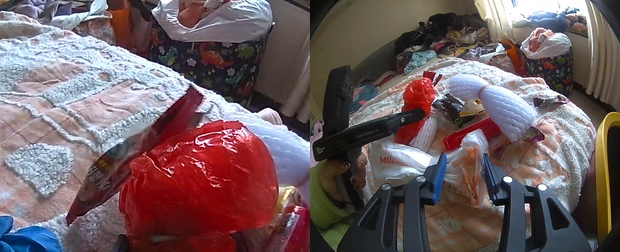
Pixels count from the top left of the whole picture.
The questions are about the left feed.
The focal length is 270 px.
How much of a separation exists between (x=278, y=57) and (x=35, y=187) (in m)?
1.398

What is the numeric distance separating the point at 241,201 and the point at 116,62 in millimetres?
320

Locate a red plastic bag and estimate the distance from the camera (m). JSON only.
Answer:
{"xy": [202, 183], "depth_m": 0.096}

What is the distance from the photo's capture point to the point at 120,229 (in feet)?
0.548

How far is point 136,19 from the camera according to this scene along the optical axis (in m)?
1.571

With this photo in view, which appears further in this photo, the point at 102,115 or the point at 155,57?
the point at 155,57

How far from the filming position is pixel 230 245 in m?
0.094

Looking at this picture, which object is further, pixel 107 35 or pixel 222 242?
pixel 107 35

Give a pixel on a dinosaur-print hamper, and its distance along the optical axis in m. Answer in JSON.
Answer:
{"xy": [210, 59], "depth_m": 1.069}

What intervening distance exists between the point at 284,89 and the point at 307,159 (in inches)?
51.68

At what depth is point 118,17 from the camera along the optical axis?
140.4 cm

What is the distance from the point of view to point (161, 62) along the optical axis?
1215 millimetres

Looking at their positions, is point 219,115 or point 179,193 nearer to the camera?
point 179,193

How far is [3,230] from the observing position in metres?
0.120

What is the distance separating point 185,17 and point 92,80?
0.850 metres

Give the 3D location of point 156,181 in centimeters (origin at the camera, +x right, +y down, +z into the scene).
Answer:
(0.0, 2.0, 9.9)

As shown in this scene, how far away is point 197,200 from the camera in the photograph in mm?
93

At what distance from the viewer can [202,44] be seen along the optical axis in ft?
3.443

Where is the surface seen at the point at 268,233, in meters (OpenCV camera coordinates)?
(0.084, 0.077, 0.177)
